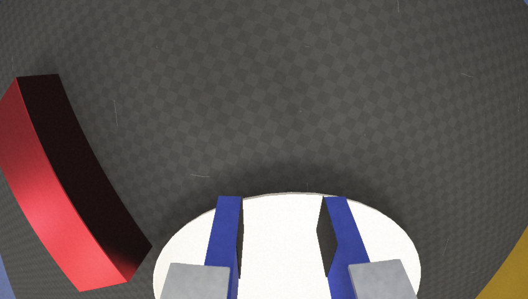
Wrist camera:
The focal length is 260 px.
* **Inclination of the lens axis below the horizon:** 74 degrees
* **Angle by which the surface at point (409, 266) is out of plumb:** 40 degrees
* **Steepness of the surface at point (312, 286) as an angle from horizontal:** 0 degrees
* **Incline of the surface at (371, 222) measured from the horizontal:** 33 degrees
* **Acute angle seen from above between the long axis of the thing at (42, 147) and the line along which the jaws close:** 62 degrees
